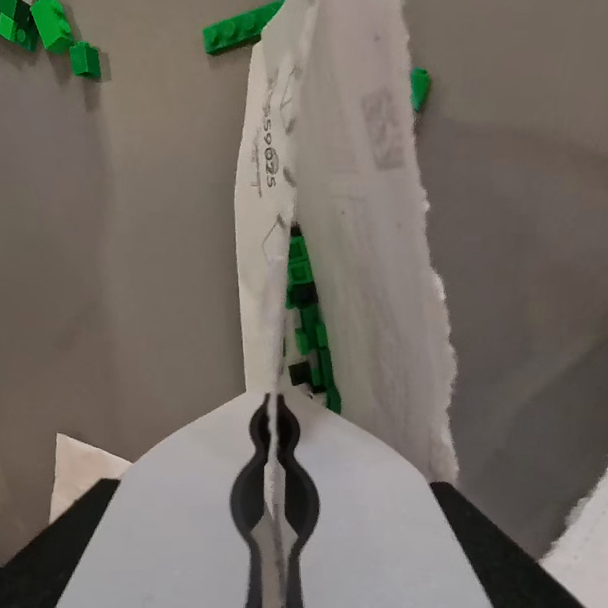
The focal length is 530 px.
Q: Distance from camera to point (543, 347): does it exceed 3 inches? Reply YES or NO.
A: YES
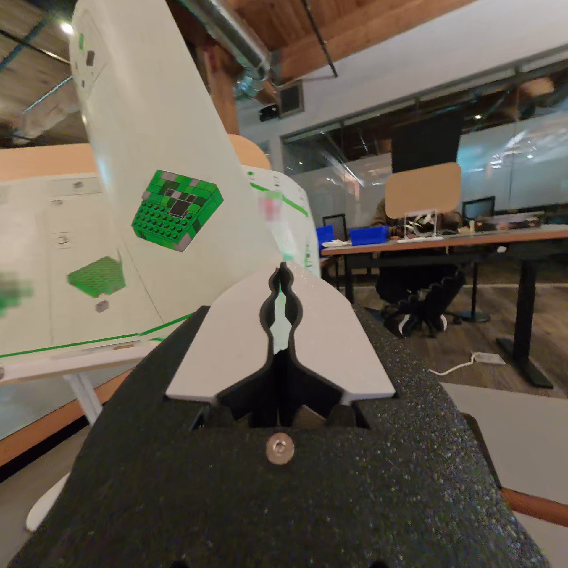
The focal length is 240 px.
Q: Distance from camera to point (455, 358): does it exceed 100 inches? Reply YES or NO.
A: NO
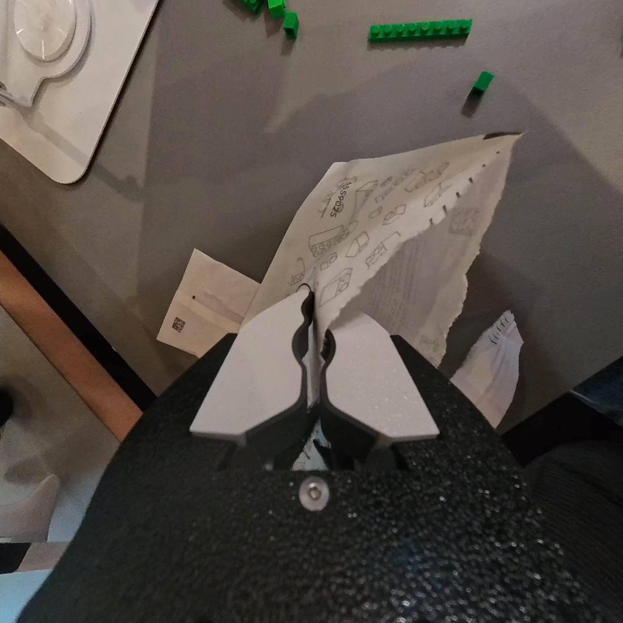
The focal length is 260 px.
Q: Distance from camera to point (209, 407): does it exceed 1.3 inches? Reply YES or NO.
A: YES
